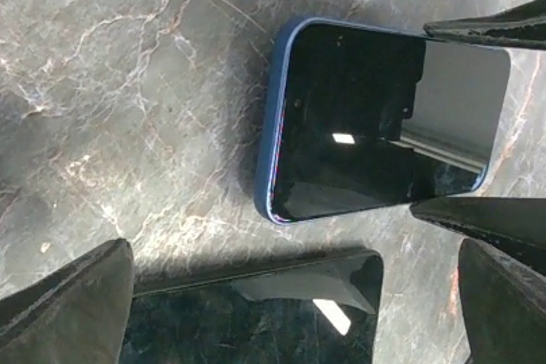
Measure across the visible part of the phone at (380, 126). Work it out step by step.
Physical size: about 6.8 cm
Opposite edges: (366, 209), (396, 32)
Size in pixels = sqrt((396 - 366)^2 + (209 - 32)^2) = 180 px
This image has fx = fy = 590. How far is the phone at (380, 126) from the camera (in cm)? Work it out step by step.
Distance = focal length * physical size / size in pixels = 590 * 6.8 / 180 = 22.3 cm
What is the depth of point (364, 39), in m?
0.205
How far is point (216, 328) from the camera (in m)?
0.199
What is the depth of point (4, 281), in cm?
15.3
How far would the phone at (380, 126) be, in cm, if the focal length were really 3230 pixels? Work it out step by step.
Distance = focal length * physical size / size in pixels = 3230 * 6.8 / 180 = 122.0 cm
